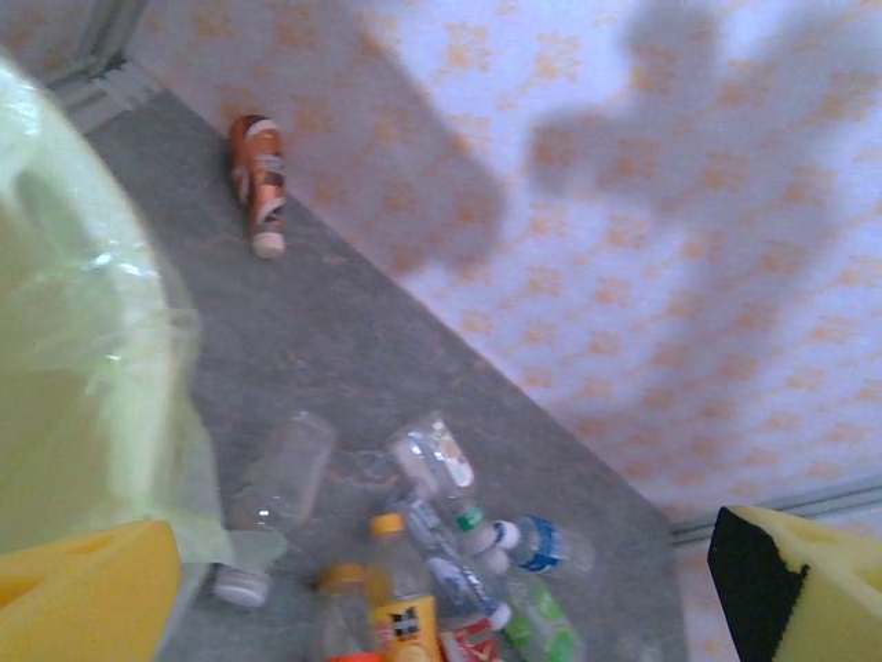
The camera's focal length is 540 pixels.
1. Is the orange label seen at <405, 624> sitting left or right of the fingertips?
left
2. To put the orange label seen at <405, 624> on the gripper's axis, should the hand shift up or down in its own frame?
down
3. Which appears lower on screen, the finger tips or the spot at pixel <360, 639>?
the spot at pixel <360, 639>
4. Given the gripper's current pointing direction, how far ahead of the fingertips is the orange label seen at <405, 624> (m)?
0.246 metres
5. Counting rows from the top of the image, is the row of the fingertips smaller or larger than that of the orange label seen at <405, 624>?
smaller
